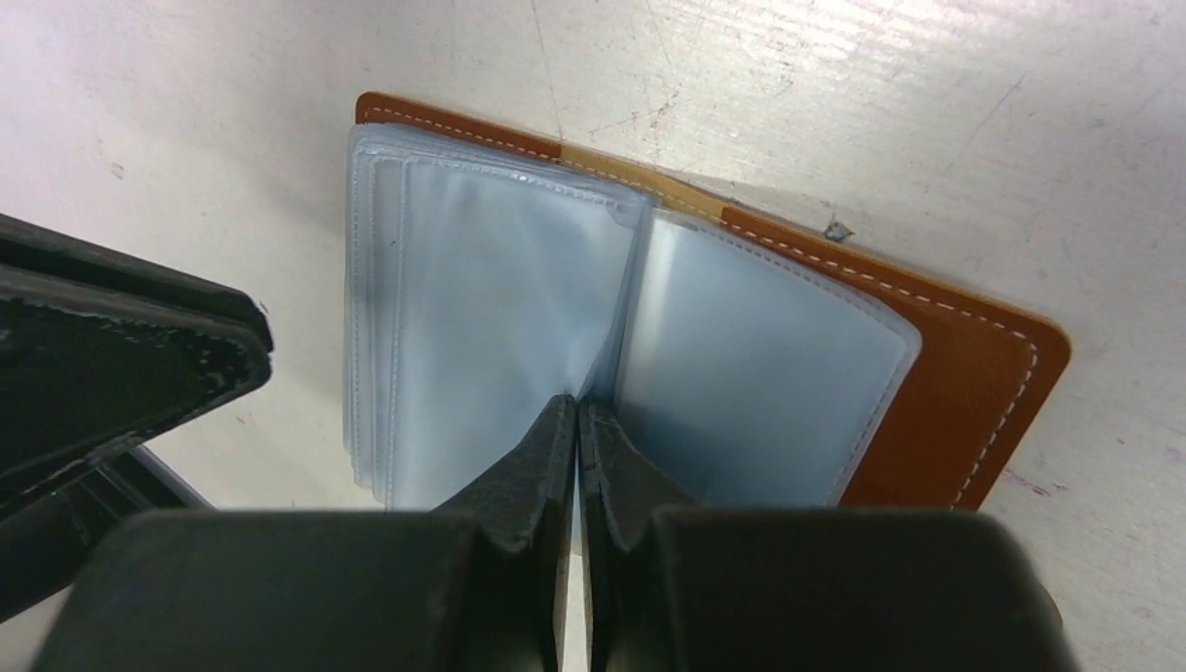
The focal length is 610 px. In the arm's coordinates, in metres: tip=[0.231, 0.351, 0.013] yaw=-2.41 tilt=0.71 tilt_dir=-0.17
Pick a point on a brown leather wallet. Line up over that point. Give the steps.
Brown leather wallet: at (995, 356)
Spot straight below the gripper: (587, 399)
Error right in the image ≈ 0.084 m
Error up in the image ≈ 0.027 m
Image right, in the arm's axes = (cos(yaw), sin(yaw)) = (cos(-2.41), sin(-2.41)) = (-0.744, -0.668)
Image up, in the arm's axes = (-sin(yaw), cos(yaw)) = (0.668, -0.744)
Move = error right * image right + error up * image up = 0.084 * (-0.744, -0.668) + 0.027 * (0.668, -0.744) = (-0.044, -0.076) m
Goal = tip + move = (0.231, 0.351) + (-0.044, -0.076) = (0.187, 0.275) m
Length of the move = sqrt((-0.044)^2 + (-0.076)^2) = 0.088 m
Lined up before moving (within 0.02 m)? 0.088 >= 0.02, so no
